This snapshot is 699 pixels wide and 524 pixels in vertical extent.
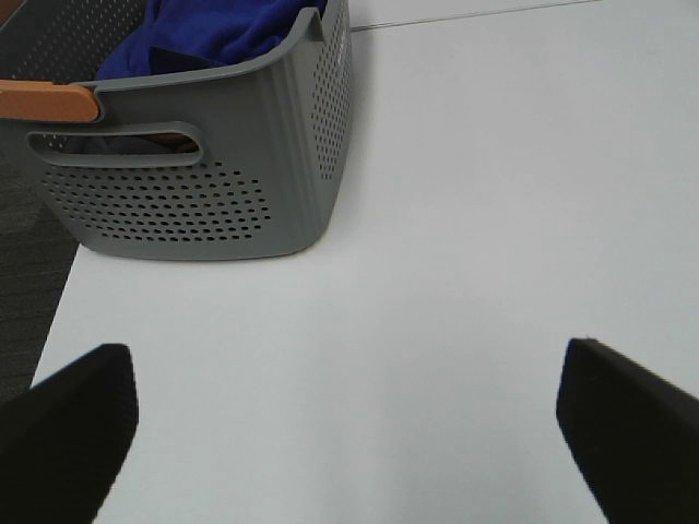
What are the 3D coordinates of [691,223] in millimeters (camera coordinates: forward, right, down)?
(442, 280, -12)

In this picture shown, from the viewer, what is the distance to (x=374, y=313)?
1.373ft

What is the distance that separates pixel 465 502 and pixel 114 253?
344mm

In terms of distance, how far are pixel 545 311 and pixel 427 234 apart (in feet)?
0.38

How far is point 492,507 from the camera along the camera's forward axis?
0.32m

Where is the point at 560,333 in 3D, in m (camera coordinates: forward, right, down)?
(0.391, 0.154, 0.069)

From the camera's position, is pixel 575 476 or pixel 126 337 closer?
pixel 575 476

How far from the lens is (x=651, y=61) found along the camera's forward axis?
1.925 ft

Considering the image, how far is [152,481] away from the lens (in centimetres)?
35.4

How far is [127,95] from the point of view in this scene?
0.32m

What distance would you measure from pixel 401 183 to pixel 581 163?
166 millimetres

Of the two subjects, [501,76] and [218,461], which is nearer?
[218,461]

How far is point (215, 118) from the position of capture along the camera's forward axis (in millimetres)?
335

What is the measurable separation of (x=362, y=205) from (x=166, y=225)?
0.17 m

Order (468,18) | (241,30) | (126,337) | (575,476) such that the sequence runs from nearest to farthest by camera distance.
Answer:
1. (575,476)
2. (126,337)
3. (241,30)
4. (468,18)

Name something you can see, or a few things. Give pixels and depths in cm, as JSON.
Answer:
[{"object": "grey perforated basket", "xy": [208, 186], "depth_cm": 38.6}, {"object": "orange-brown handle", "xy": [49, 100], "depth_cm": 32.2}, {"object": "royal-blue towel", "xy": [213, 31], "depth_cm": 55.4}]

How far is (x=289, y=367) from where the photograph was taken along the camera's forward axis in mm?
397

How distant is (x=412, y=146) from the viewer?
1.767 ft
